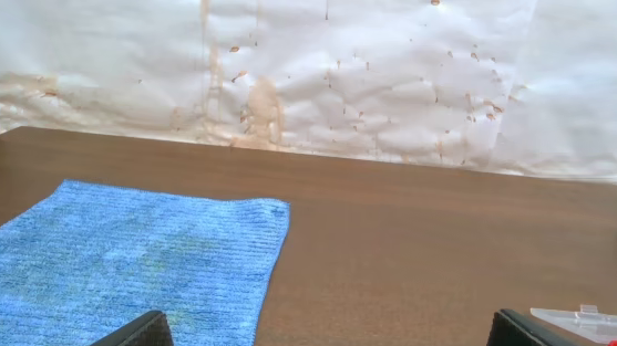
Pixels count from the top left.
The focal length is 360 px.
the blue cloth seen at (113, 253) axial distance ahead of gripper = 8.4 in.
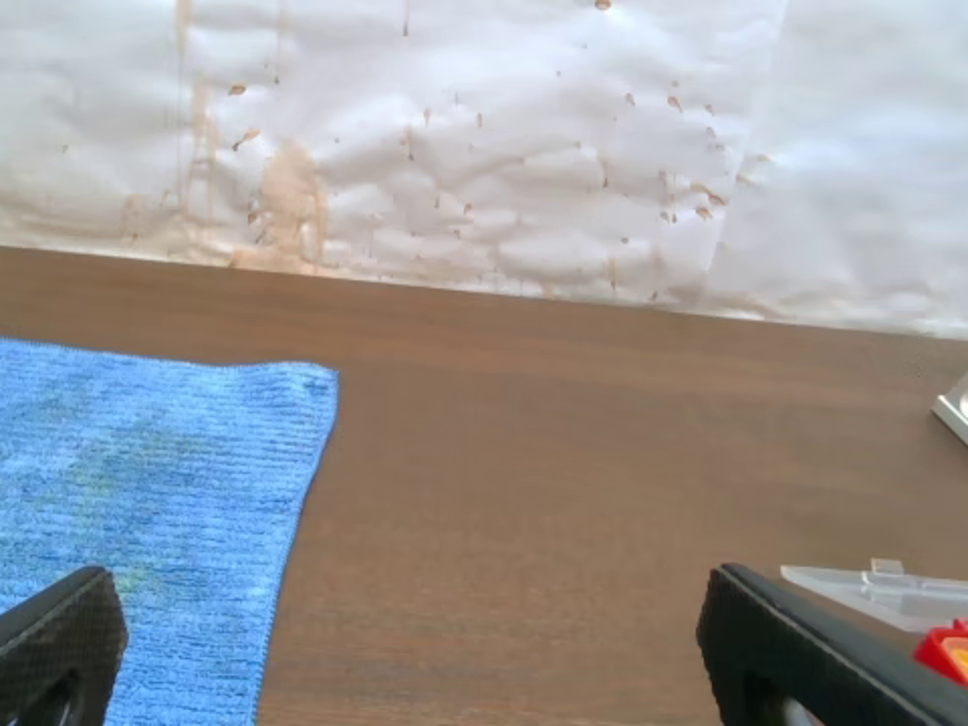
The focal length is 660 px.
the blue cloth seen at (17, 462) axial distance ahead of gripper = 8.4 in.
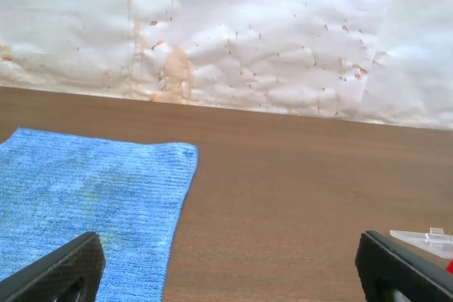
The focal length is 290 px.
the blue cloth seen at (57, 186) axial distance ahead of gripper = 8.4 in.
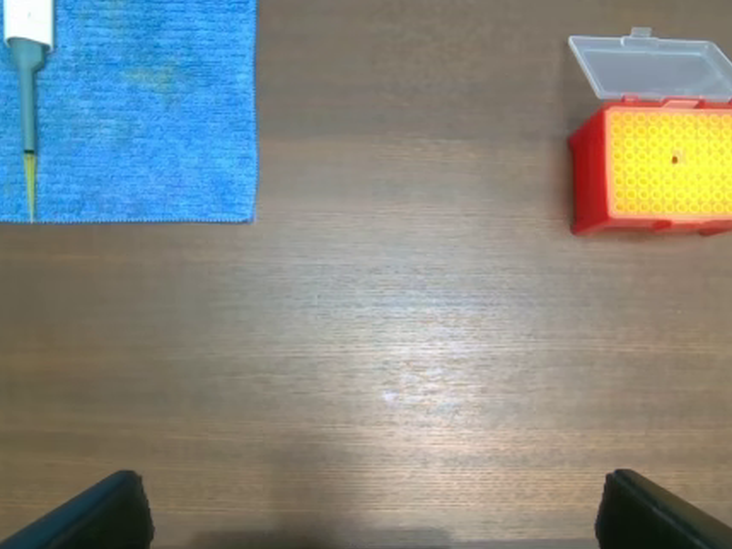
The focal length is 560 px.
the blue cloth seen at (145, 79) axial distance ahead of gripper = 14.7 in.
